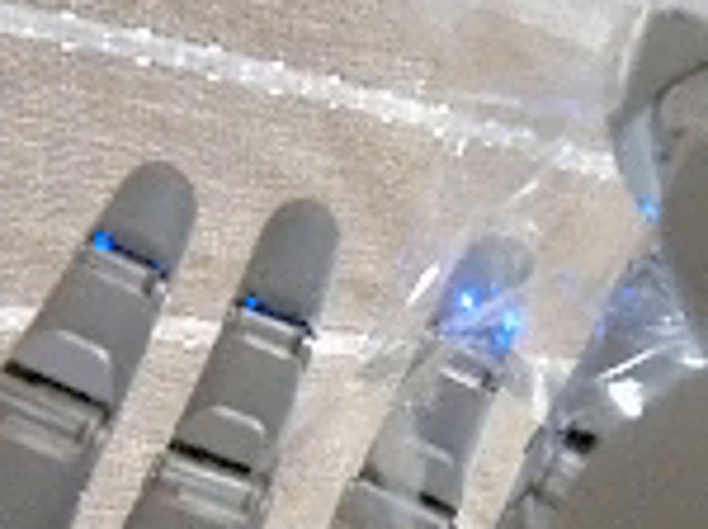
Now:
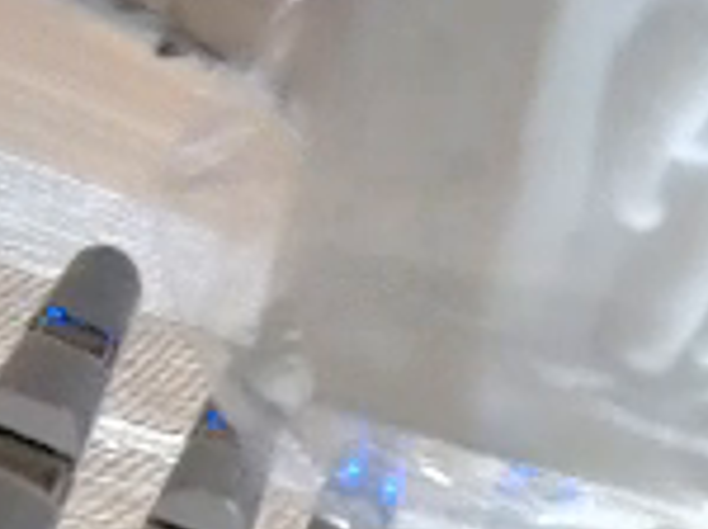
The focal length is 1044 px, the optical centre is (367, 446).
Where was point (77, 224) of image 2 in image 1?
out of view
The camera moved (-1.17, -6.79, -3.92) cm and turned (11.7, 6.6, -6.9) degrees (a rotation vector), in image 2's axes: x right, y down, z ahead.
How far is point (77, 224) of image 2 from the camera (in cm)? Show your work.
In image 1: out of view, so can't triangulate
Estimated depth: about 43.8 cm
